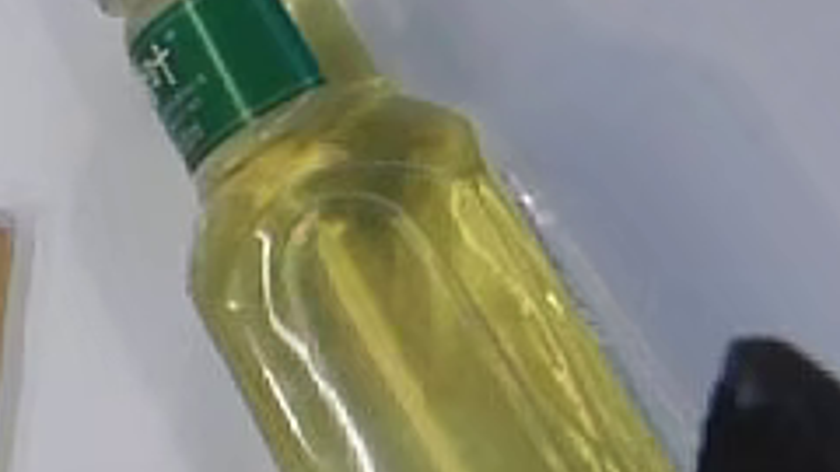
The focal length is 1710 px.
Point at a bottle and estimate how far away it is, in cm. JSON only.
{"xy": [477, 470], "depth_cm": 28.2}
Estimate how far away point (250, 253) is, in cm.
29.4
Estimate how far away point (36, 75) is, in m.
0.365
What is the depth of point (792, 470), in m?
0.099
